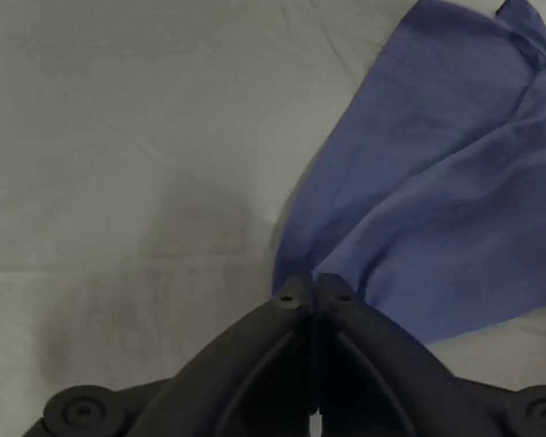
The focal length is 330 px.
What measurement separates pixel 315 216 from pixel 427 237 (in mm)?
60

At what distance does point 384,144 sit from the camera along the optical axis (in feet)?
0.636

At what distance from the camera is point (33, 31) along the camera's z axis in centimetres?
21.5

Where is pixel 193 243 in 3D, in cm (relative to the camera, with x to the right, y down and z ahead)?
(-3.8, 1.3, 15.7)

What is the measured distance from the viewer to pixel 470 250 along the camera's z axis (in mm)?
158

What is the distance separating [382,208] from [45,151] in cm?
19.6

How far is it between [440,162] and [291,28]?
0.171 meters

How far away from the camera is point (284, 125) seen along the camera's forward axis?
0.644 ft

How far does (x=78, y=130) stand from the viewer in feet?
0.581

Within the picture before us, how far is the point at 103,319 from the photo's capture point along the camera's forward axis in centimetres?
13.4

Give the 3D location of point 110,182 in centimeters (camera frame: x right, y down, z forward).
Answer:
(-8.7, -1.5, 16.5)

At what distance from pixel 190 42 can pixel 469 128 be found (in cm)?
22.4

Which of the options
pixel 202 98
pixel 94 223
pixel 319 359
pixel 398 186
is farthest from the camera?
pixel 202 98

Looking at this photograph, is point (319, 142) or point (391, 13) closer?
point (319, 142)

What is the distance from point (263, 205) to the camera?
6.70 inches

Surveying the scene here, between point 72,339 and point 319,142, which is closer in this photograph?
point 72,339

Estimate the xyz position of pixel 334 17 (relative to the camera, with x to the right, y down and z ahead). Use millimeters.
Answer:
(57, -190, 268)

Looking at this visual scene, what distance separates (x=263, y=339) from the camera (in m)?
0.081

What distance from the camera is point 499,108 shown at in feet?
0.719

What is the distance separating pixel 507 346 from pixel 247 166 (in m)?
0.172

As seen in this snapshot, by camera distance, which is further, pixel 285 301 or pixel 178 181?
pixel 178 181

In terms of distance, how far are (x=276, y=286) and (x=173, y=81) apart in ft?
0.489

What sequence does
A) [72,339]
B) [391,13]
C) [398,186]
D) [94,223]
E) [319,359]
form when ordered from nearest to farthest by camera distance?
1. [319,359]
2. [72,339]
3. [94,223]
4. [398,186]
5. [391,13]
